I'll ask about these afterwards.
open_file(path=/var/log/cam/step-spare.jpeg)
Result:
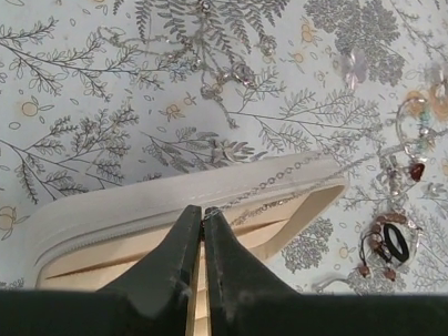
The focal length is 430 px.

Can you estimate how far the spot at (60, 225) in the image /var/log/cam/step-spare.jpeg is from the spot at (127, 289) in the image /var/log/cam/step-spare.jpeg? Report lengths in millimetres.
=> It comes to 78 mm.
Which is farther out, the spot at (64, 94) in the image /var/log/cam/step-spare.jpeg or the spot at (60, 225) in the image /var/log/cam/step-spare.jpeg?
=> The spot at (64, 94) in the image /var/log/cam/step-spare.jpeg is farther.
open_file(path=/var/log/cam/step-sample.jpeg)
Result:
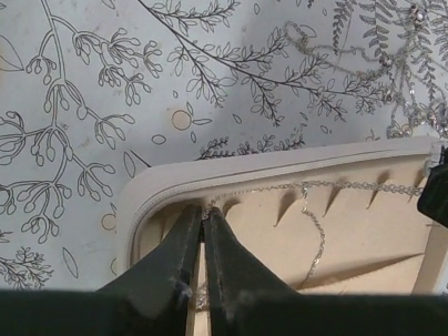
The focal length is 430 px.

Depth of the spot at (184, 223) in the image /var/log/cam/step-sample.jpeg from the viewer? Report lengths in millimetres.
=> Somewhere near 127 mm.
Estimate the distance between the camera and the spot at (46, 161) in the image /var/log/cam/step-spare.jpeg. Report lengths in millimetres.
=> I'd estimate 260 mm.
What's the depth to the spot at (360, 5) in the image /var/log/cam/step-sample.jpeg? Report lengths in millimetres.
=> I'd estimate 233 mm.
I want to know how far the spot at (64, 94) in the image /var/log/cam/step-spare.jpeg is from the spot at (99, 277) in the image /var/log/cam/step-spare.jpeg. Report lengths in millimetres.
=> approx 136 mm
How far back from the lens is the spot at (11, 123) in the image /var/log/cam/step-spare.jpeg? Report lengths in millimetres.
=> 253 mm, roughly.
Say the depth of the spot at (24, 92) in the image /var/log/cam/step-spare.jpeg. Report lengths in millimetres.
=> It's roughly 259 mm from the lens.
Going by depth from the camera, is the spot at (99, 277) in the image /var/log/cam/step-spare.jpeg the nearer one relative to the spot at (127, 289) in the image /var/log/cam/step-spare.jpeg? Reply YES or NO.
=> NO
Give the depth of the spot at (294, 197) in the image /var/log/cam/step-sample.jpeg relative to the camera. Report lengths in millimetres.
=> Approximately 172 mm.
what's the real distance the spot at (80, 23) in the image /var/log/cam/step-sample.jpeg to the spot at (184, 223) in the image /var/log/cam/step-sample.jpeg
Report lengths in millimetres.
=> The distance is about 102 mm.
